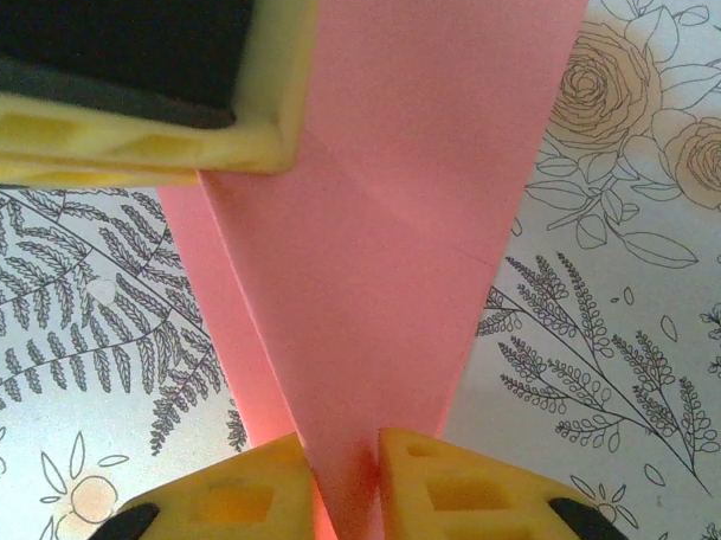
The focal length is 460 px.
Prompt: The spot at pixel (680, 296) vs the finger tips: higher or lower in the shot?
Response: higher

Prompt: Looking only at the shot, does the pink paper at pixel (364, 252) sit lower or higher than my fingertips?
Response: higher

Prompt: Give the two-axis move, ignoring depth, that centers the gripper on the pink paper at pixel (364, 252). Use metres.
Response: 0.003 m to the right, 0.035 m up

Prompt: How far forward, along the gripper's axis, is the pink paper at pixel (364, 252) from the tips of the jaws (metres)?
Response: 0.021 m

